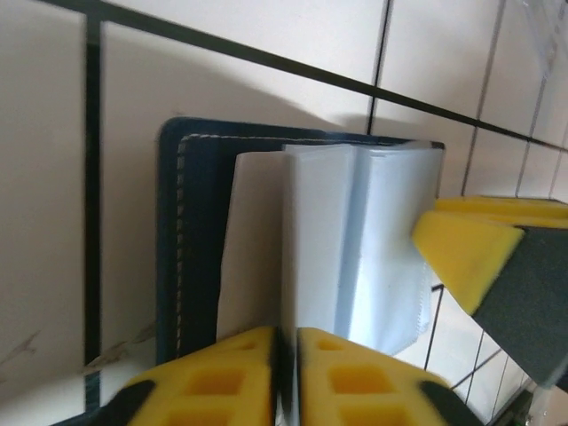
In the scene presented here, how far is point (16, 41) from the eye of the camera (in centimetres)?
6.7

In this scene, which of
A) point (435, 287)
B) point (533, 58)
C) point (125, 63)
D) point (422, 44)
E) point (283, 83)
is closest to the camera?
point (125, 63)

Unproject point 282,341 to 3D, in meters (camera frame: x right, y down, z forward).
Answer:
(0.000, 0.032, 0.088)

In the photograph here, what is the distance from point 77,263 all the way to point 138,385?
0.119 feet

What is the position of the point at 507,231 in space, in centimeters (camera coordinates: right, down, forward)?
(7.5, 0.5, 11.6)

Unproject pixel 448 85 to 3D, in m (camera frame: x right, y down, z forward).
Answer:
(0.082, -0.064, 0.172)

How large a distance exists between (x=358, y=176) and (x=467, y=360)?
0.802ft

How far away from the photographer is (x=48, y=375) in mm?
84

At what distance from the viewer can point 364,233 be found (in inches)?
5.21

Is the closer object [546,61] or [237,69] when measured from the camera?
[237,69]

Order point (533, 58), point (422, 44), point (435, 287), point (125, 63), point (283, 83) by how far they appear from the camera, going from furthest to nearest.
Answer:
point (533, 58) → point (435, 287) → point (422, 44) → point (283, 83) → point (125, 63)

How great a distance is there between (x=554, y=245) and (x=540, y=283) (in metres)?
0.01

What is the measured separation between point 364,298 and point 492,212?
0.07 m

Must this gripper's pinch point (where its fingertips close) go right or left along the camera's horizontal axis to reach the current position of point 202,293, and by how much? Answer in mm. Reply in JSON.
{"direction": "left", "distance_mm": 23}

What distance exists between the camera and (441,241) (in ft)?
0.45

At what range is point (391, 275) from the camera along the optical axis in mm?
149

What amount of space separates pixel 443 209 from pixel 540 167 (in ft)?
0.68

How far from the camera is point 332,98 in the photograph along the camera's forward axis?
123 millimetres

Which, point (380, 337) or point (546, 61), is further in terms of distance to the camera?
point (546, 61)

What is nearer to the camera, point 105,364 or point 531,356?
point 105,364

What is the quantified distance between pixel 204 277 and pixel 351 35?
0.314 feet

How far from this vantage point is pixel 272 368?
0.07 m

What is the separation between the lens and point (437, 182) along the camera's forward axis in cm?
16.0

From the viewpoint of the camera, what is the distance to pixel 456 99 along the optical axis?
0.590 ft

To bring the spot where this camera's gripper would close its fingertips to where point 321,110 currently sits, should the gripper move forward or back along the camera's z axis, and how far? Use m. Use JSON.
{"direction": "forward", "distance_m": 0.028}

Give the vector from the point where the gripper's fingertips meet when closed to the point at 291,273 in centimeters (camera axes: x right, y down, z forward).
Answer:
(0.1, -1.8, 0.1)

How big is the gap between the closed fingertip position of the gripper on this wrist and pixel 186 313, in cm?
2.8
